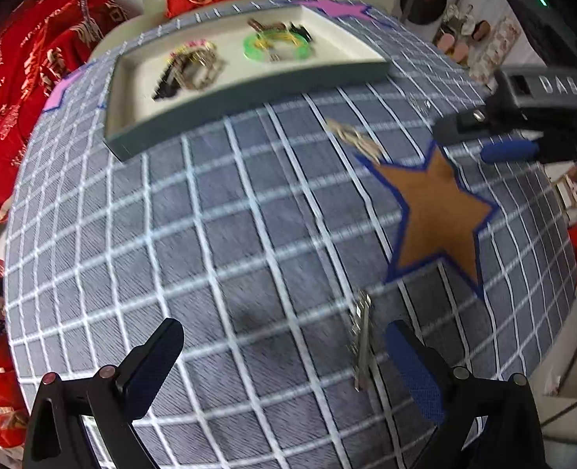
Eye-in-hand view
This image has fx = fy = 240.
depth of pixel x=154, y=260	15 cm.
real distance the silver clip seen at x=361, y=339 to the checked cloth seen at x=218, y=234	11 cm.
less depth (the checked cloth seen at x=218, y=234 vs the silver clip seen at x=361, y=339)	The silver clip.
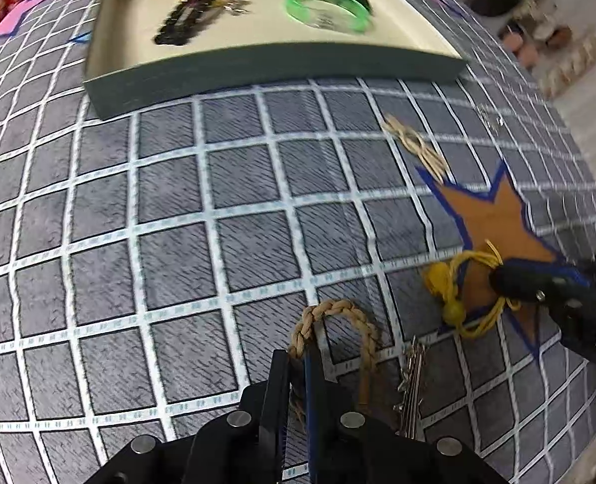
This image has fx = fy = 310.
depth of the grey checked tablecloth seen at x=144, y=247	13 cm.
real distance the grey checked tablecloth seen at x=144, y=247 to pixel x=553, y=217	32 cm.
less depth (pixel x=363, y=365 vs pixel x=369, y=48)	Pixel x=363, y=365.
